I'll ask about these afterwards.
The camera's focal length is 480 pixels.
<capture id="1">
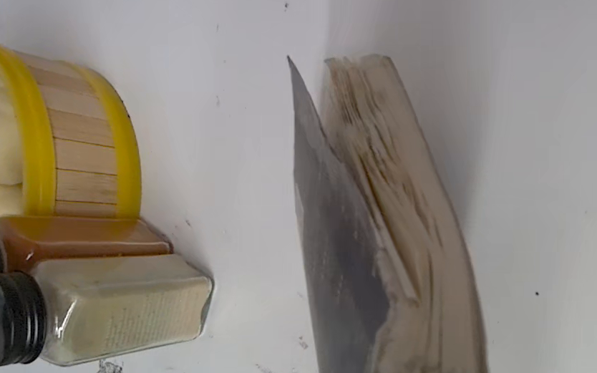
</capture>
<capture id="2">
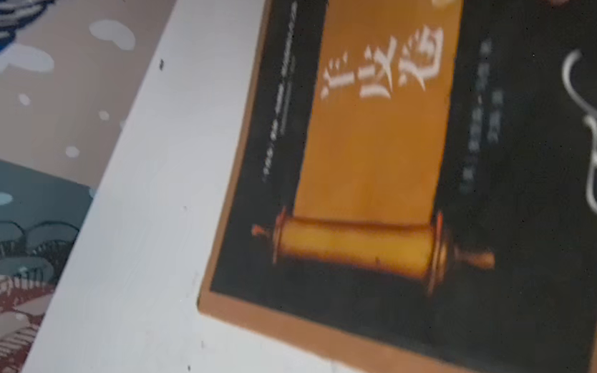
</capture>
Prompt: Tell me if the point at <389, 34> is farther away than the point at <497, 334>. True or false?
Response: True.

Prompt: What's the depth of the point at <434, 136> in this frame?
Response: Roughly 10.9 cm.

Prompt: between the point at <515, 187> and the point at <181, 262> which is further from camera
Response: The point at <181, 262> is further.

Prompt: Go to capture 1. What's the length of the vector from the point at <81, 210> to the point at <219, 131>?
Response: Approximately 10.2 cm.

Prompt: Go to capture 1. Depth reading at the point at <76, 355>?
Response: I'd estimate 28.0 cm.

